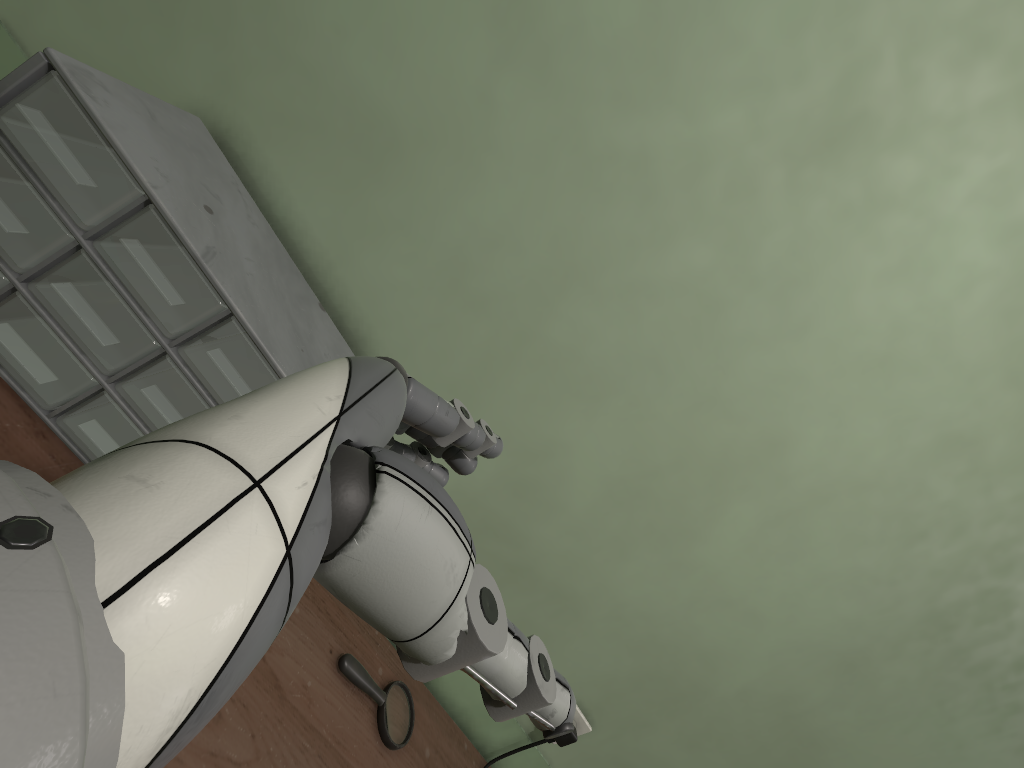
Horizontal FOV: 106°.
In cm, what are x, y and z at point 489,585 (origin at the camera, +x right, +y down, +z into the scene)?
(-0.6, 5.7, 10.9)

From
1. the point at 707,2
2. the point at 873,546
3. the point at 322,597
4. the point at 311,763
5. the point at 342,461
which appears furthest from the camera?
the point at 873,546

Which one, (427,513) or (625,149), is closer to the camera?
(427,513)

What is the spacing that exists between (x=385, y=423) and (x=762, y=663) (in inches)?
36.48

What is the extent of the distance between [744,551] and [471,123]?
2.438 feet

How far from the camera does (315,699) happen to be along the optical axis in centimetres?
50.6

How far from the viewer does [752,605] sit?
0.668 meters

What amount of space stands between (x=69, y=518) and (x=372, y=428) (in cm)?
5.6

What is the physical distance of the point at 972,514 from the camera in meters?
0.616

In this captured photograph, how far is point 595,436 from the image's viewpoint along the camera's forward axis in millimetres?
571

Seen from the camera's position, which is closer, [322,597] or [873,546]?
[322,597]

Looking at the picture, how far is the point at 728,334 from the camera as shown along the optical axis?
0.527 meters

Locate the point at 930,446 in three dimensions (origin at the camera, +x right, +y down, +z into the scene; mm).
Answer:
(627, 94, 579)

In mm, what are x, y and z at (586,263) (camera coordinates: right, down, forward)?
(96, -155, 498)

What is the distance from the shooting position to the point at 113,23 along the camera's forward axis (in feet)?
1.382

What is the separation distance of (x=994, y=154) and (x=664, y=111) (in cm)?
40.4

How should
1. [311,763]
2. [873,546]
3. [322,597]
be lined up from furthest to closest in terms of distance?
[873,546] → [322,597] → [311,763]

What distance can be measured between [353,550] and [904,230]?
2.320ft

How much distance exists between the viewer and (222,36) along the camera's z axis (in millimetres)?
425

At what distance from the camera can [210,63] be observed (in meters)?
0.432

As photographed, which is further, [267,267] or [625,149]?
[625,149]

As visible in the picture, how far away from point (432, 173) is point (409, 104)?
0.244ft

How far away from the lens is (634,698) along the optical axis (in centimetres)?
73.4
